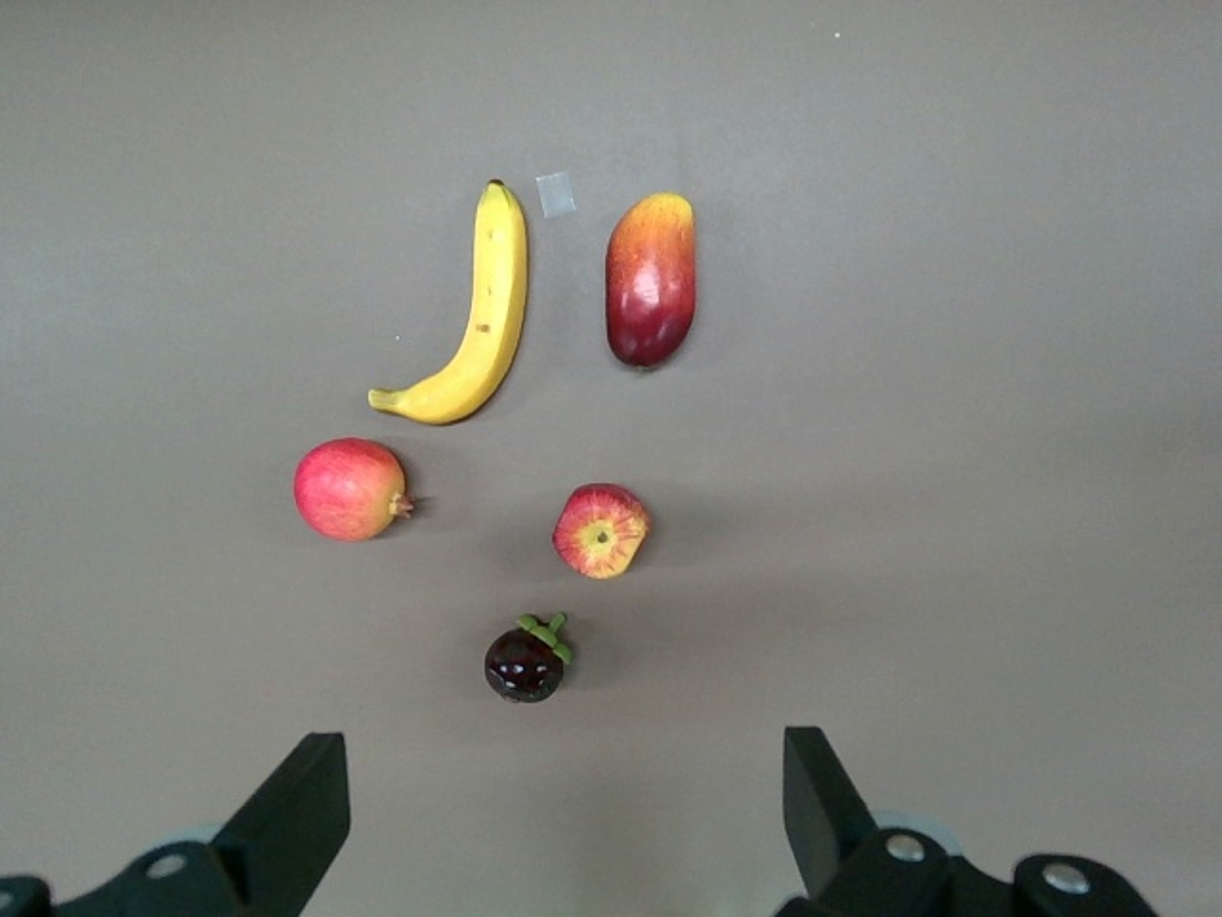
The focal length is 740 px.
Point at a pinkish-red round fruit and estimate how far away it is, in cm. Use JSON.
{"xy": [350, 491], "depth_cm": 52.3}
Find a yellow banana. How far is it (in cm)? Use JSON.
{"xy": [474, 316], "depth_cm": 53.2}
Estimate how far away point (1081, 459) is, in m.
0.562
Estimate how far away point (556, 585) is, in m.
0.599
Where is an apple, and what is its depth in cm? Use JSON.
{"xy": [602, 532], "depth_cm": 52.8}
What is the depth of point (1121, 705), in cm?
59.3
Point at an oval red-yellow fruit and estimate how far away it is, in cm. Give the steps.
Pixel: (650, 279)
Edges: (651, 197), (651, 365)
Apparent span = 365 − 197 = 168 px
Physical span ≈ 11.5 cm
Depth = focal length × physical span / apparent span = 740 × 11.5 / 168 = 50.7 cm
